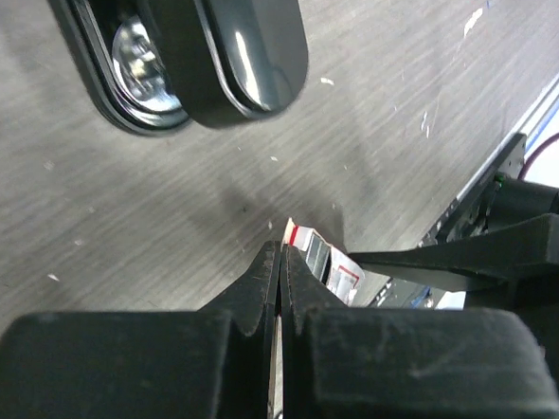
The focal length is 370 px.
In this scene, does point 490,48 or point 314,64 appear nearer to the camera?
point 314,64

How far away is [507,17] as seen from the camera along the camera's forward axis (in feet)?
1.041

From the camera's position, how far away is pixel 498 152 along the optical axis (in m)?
0.406

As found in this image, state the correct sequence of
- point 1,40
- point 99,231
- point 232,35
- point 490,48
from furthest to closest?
point 490,48, point 99,231, point 1,40, point 232,35

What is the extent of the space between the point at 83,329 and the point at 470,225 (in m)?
0.401

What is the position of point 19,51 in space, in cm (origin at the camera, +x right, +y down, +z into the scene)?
(-6.9, -4.2, 9.9)

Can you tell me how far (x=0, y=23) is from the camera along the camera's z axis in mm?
94

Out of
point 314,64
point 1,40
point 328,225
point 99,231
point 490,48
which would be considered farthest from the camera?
point 490,48

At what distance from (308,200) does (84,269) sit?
112mm

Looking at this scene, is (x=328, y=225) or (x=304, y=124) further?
(x=328, y=225)

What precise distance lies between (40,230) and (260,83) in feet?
0.279

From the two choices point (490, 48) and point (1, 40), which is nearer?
point (1, 40)

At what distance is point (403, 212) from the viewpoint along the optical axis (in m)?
0.283

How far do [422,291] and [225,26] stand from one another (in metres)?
0.335

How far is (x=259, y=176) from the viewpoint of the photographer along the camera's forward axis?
17.1 centimetres

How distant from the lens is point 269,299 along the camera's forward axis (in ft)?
0.288

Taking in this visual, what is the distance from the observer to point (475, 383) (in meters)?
0.031

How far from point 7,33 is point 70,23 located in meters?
0.015

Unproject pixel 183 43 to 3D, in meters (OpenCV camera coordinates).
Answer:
(-0.020, -0.035, 0.077)

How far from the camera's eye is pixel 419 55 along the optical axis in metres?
0.236

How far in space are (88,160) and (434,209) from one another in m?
0.285

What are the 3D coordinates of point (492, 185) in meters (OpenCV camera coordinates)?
(0.217, -0.025, 0.374)

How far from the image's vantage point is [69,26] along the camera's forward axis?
10.0cm
